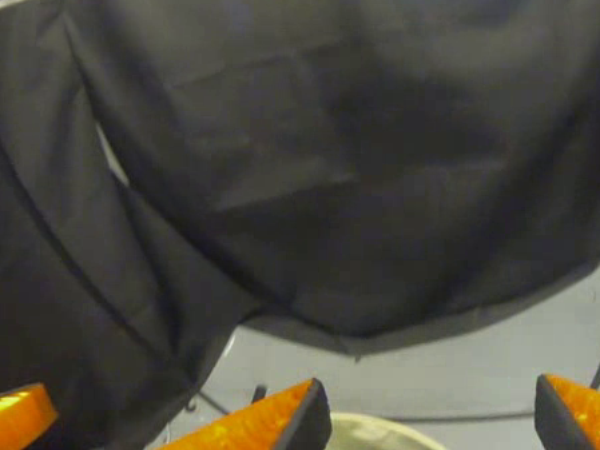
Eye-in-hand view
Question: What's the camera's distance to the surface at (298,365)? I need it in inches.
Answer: approximately 50.7 in

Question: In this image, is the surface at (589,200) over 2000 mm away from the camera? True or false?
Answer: false

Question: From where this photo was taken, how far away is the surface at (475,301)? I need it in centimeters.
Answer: approximately 121.4 cm

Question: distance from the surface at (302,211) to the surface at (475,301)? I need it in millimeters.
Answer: approximately 603 mm

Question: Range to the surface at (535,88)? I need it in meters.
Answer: approximately 0.826 m

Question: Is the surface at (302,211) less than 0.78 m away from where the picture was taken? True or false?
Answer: false

